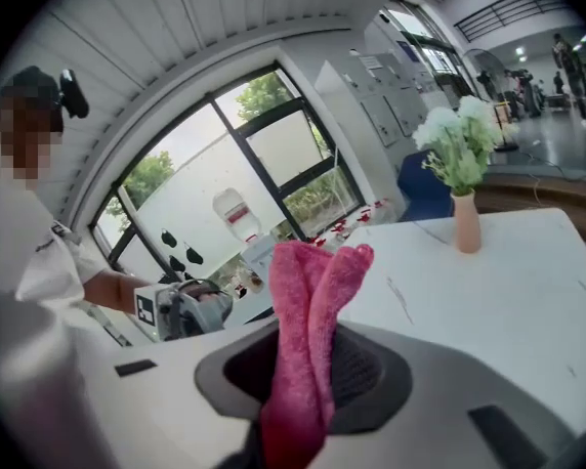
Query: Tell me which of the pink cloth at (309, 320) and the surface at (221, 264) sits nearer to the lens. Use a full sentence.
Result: Between the pink cloth at (309, 320) and the surface at (221, 264), the one that comes first in depth is the pink cloth at (309, 320).
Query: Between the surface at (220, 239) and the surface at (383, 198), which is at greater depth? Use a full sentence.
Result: As for the surface at (220, 239) and the surface at (383, 198), the farther away is the surface at (220, 239).
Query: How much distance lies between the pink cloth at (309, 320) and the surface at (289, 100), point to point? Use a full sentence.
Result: The vector from the pink cloth at (309, 320) to the surface at (289, 100) has a length of 2.19 m.
